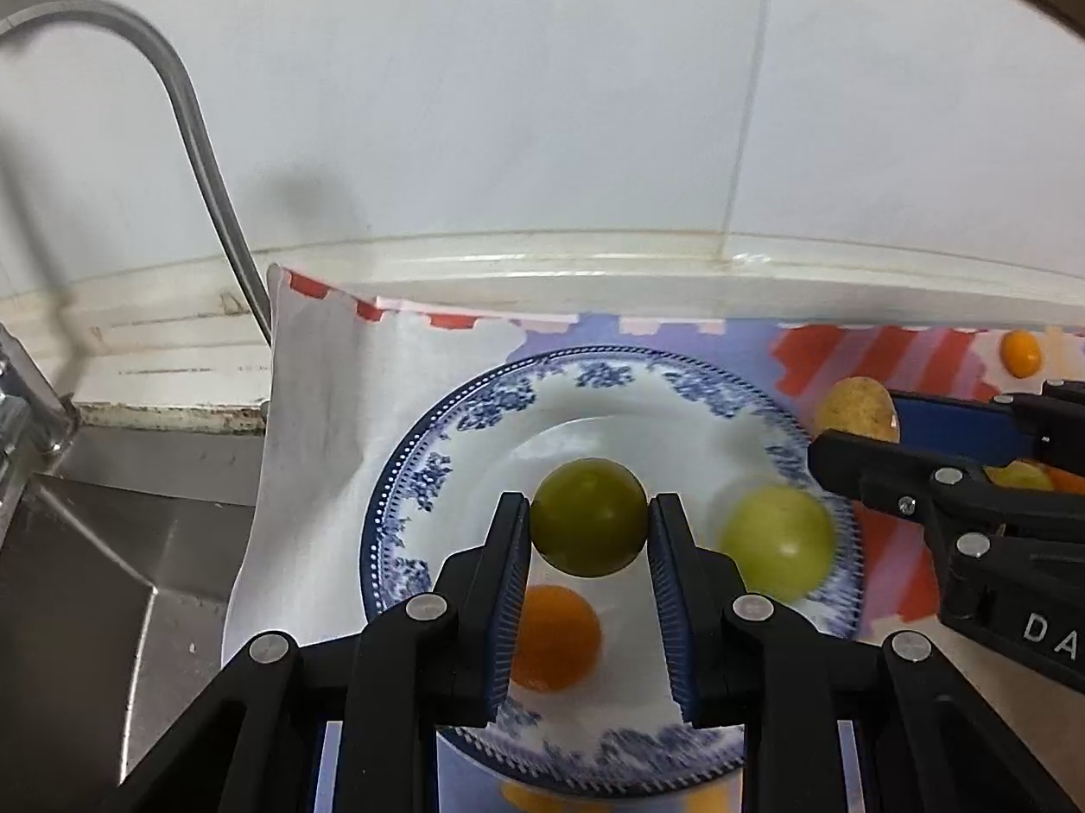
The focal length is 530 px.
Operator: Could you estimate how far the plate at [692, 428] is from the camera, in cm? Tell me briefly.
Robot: It's roughly 26.2 cm from the lens.
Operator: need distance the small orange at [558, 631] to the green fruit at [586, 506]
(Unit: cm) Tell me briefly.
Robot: The distance is about 7.9 cm.
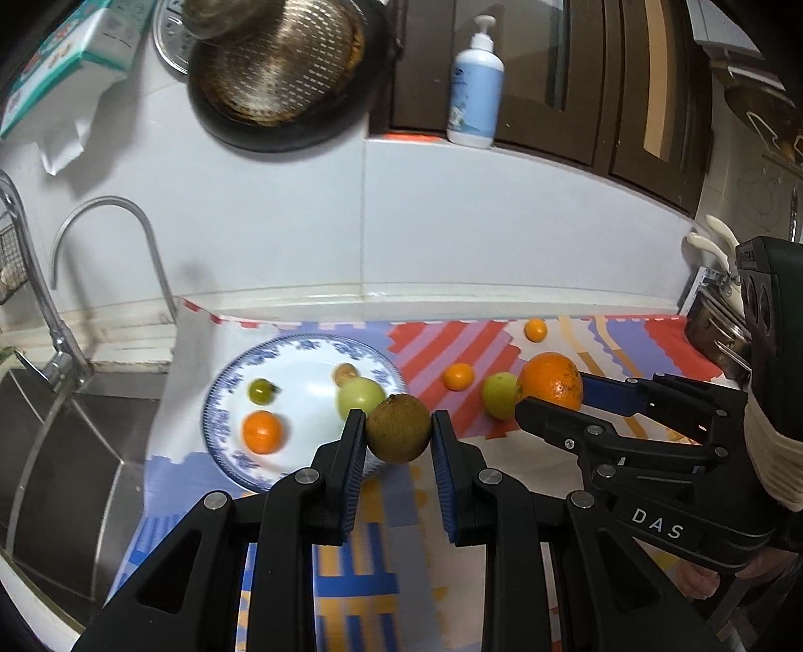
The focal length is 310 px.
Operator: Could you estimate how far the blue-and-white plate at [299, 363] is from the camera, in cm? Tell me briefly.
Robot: It's roughly 35.4 cm from the lens.
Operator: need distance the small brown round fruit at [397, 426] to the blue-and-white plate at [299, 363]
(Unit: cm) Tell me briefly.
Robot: The distance is about 27.6 cm.
